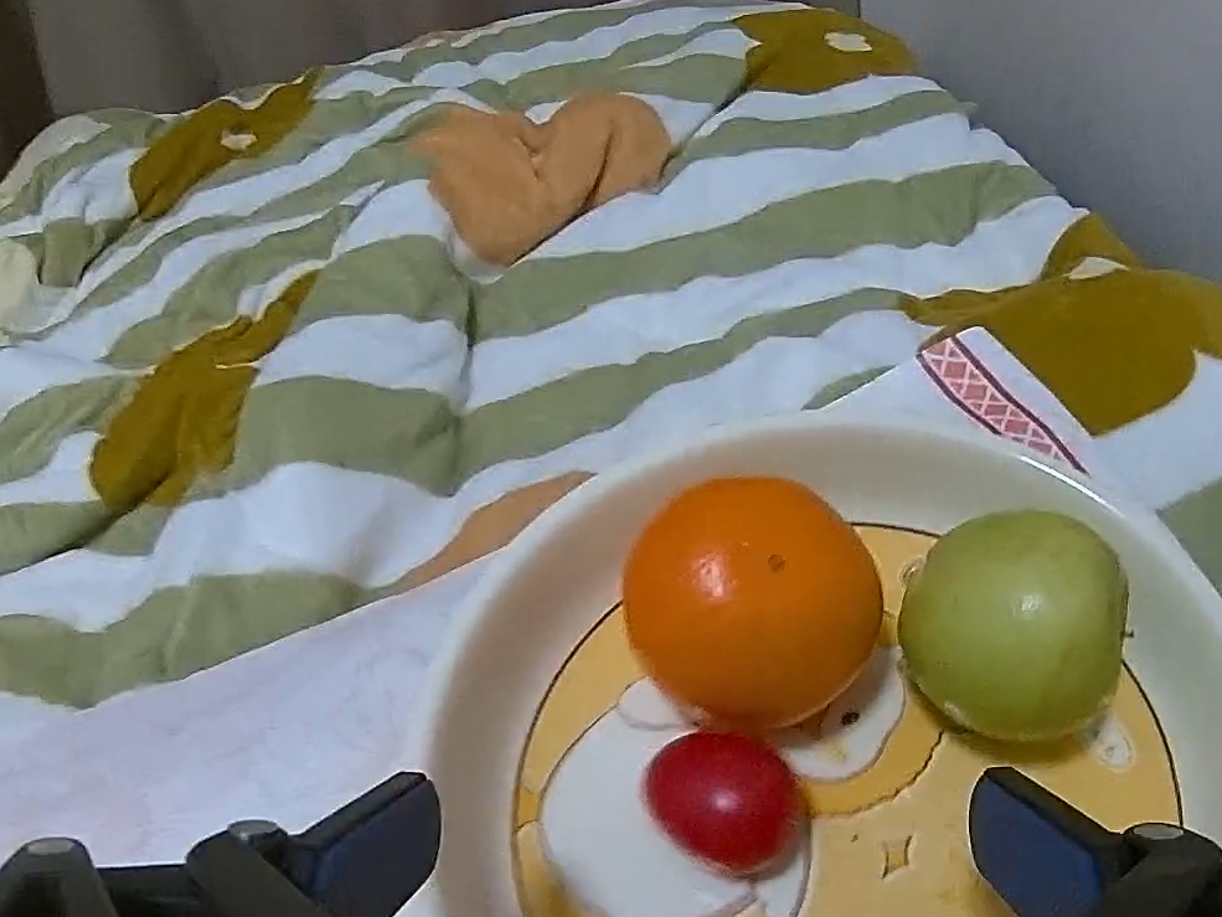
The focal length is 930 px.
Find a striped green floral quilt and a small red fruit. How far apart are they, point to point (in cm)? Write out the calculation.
Striped green floral quilt: pixel (330, 330), depth ≈ 55.4 cm
Small red fruit: pixel (721, 802), depth ≈ 19.1 cm
Difference across the image ≈ 32.2 cm
Depth difference = 55.4 − 19.1 = 36.3 cm
Distance = √(difference across the image² + depth difference²) = √(32.2² + 36.3²) = 48.5 cm
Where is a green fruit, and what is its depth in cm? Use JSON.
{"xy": [1014, 623], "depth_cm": 18.9}
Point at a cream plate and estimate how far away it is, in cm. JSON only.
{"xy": [481, 650], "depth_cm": 21.3}
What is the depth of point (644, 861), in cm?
20.5
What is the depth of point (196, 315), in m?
0.636
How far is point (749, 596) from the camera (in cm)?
19.6
